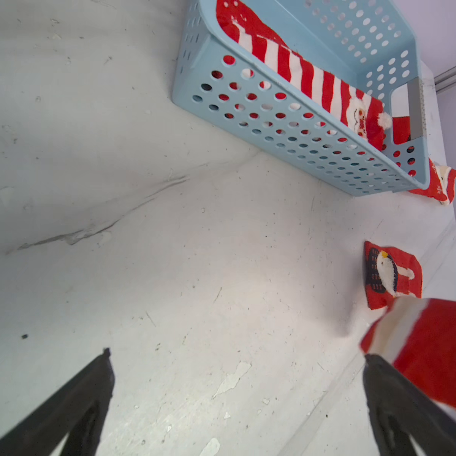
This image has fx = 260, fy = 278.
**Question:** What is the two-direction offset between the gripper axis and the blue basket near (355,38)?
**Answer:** 15.4 centimeters to the right / 14.2 centimeters up

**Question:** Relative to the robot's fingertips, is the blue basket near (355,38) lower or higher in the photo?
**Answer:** higher

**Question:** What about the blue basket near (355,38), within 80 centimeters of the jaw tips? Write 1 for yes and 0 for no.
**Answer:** 1

